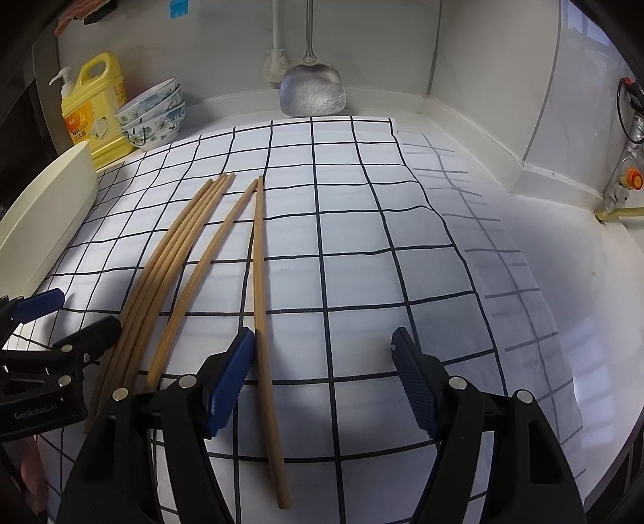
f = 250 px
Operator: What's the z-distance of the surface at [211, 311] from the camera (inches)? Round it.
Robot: Roughly 5 in
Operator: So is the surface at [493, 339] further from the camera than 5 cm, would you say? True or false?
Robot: True
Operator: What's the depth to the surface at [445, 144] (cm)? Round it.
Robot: Roughly 25 cm
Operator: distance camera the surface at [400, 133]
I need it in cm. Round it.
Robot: Roughly 25 cm
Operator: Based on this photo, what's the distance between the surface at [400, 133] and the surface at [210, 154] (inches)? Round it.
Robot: Roughly 9 in
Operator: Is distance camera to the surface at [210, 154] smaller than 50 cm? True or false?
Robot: True
